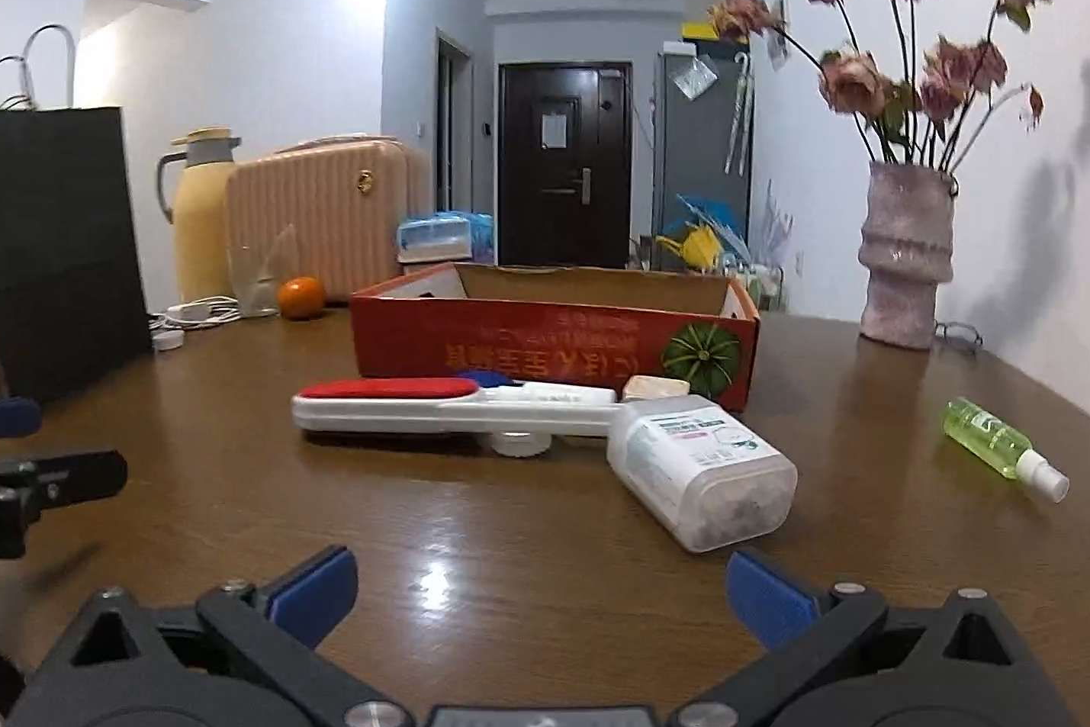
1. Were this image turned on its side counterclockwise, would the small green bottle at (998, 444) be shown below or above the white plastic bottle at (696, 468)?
Above.
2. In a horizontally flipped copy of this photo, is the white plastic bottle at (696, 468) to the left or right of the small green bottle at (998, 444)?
Right.
